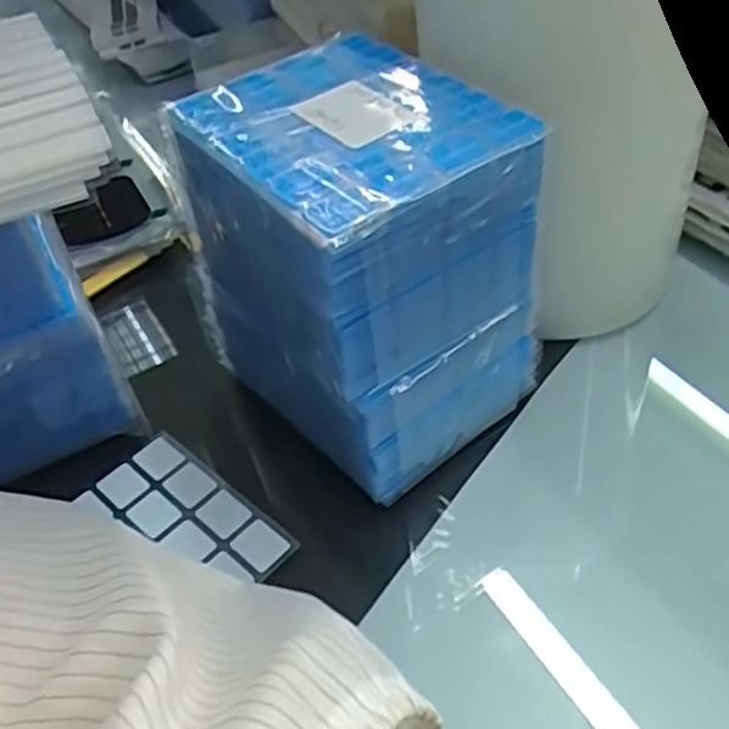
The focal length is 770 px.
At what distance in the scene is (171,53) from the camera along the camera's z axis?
0.582 m

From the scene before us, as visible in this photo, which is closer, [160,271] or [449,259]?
[449,259]

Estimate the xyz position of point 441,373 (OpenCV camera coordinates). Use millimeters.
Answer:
(29, 3, 293)

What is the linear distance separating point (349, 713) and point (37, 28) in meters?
0.309

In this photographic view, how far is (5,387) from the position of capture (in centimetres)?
31.0

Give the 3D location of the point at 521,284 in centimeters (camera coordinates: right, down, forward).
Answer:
(6.0, -3.0, 29.4)

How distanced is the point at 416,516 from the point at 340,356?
91 millimetres

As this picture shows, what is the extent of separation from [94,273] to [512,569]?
0.327 metres

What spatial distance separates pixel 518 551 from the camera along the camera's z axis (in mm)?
518

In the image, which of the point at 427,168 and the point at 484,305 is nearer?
the point at 427,168

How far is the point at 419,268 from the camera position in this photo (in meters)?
0.255

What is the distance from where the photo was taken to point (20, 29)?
1.090ft

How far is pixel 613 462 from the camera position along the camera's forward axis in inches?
19.01

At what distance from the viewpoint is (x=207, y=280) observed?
13.31 inches

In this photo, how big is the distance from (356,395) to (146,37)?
0.428 m

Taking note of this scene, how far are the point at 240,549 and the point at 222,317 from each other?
0.106 meters

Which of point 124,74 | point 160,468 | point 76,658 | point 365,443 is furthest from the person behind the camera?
point 124,74

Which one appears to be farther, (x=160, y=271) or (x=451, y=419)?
(x=160, y=271)

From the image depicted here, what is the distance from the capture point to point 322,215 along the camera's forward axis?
229 millimetres

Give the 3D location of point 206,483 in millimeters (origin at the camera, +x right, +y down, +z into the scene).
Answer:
(-67, 51, 330)

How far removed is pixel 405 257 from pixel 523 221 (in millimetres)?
53

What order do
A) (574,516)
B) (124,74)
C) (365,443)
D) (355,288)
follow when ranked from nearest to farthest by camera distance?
(355,288), (365,443), (574,516), (124,74)

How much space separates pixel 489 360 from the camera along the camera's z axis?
1.021 ft
